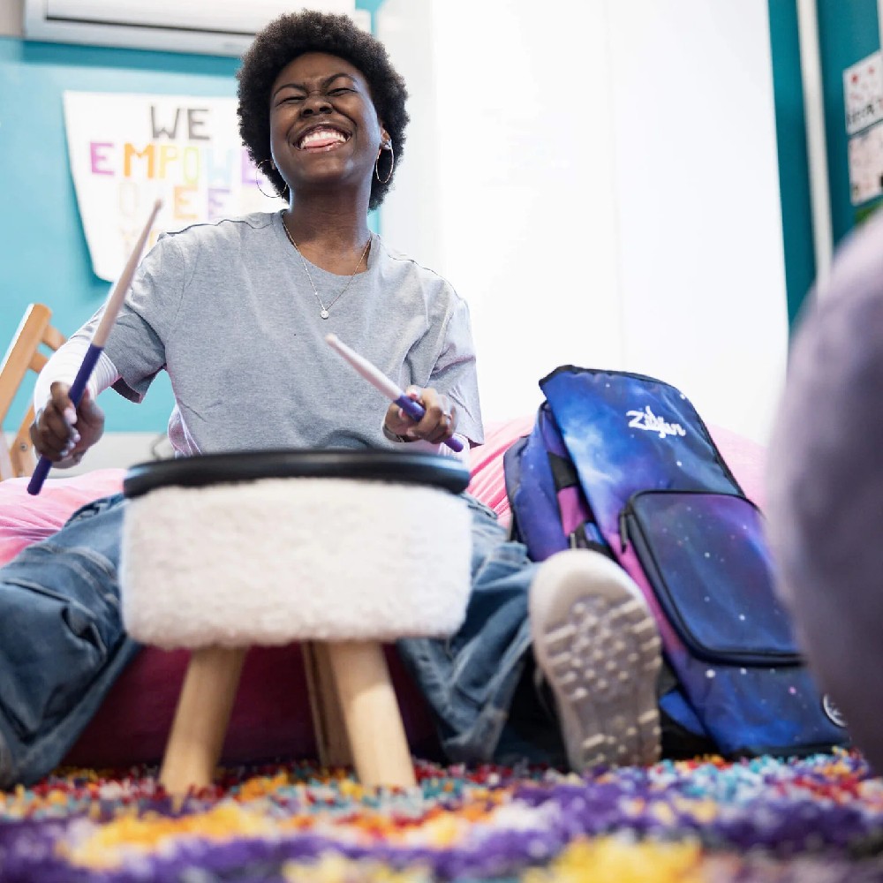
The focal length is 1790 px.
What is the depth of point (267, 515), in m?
1.772
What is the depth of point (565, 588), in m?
1.829
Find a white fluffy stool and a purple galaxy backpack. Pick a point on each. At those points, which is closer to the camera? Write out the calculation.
White fluffy stool: pixel (295, 585), depth ~ 176.8 cm
Purple galaxy backpack: pixel (674, 554), depth ~ 221.0 cm
Depths: 176.8 < 221.0
Closer to the camera: white fluffy stool
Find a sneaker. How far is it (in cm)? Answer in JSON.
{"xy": [598, 659], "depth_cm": 185.1}
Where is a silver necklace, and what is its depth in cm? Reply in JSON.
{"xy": [343, 291], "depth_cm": 253.0}
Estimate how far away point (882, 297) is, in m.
1.406
